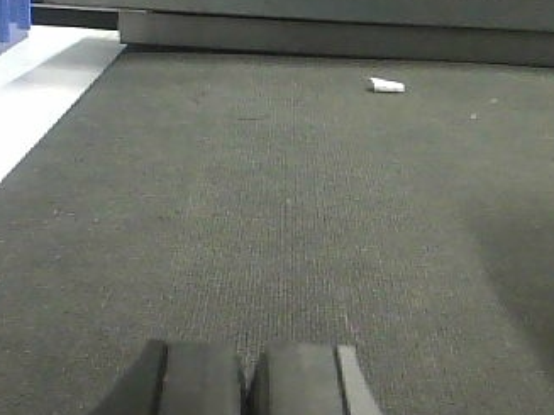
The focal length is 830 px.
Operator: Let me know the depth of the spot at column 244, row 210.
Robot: Looks like 22.3 inches.
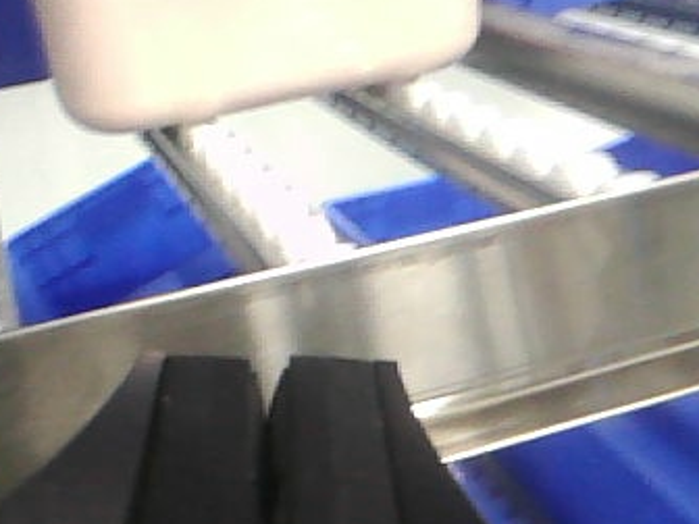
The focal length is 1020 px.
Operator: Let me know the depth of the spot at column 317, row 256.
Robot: Looks like 16.2 inches.
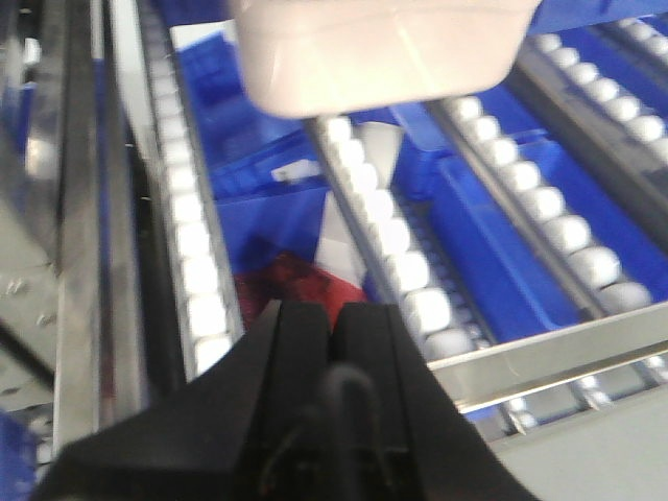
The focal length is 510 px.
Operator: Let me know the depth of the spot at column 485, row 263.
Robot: Looks like 38.5 inches.
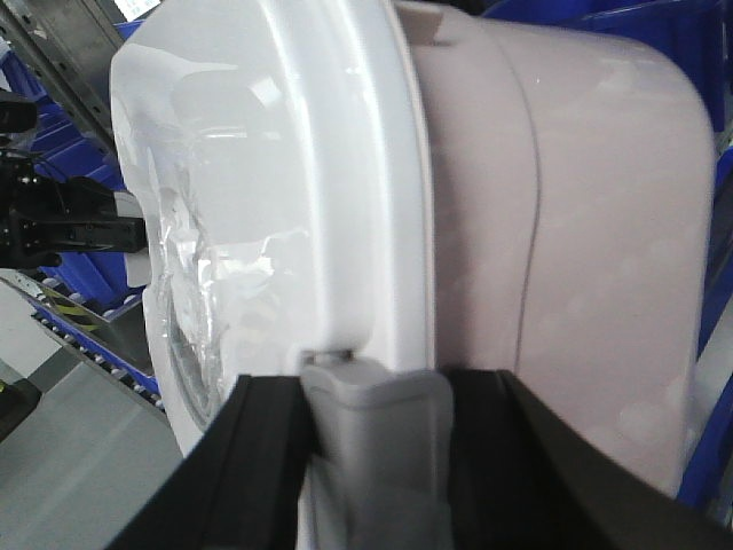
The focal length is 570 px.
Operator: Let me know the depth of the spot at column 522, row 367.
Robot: Looks like 5.0 inches.
